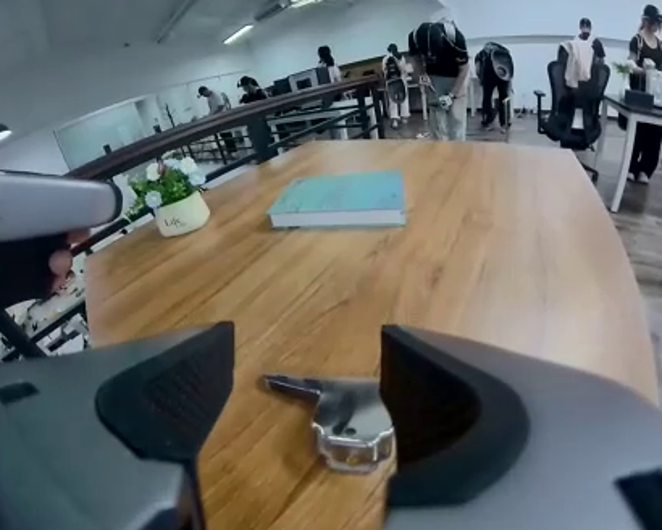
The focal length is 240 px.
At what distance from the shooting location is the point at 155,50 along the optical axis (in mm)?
3174

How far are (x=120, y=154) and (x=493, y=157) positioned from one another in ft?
3.713

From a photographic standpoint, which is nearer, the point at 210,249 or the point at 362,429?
the point at 362,429

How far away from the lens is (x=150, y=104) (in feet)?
12.001

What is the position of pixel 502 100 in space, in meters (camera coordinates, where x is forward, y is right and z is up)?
(2.567, 2.516, 2.124)

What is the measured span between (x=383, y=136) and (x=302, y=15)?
4782 mm

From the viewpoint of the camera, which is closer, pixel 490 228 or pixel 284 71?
pixel 490 228

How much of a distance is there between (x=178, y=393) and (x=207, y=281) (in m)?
0.337

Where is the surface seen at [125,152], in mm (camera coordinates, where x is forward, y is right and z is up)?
(570, -677, 339)

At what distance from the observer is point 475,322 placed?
9.77 inches

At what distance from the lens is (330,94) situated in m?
1.251

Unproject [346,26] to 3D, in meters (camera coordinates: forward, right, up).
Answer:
(3.657, 0.494, 5.019)

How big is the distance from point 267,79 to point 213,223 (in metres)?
5.967

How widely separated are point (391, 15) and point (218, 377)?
6.030 meters

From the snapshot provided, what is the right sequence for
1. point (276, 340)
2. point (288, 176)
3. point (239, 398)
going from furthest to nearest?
1. point (288, 176)
2. point (276, 340)
3. point (239, 398)

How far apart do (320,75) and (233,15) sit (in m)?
3.769

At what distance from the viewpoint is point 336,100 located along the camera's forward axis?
7.897 ft

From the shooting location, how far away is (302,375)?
0.776 ft

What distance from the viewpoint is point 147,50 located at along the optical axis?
3044 mm

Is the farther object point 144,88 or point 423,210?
point 144,88

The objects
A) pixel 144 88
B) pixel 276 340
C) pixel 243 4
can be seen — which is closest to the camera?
pixel 276 340

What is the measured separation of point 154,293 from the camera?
13.80 inches

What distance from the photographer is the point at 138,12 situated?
1.962 m
